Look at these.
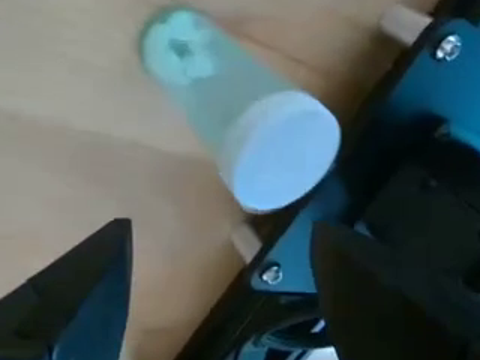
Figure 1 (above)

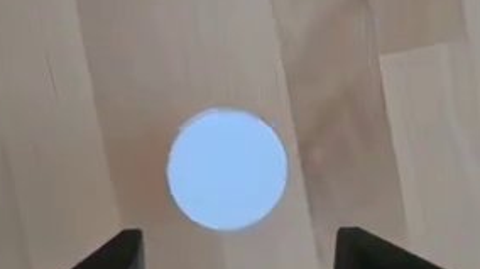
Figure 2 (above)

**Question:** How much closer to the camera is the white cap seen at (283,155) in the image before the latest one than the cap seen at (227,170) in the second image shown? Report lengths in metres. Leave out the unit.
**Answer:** 0.101

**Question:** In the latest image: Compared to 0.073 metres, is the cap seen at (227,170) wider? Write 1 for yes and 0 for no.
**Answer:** 0

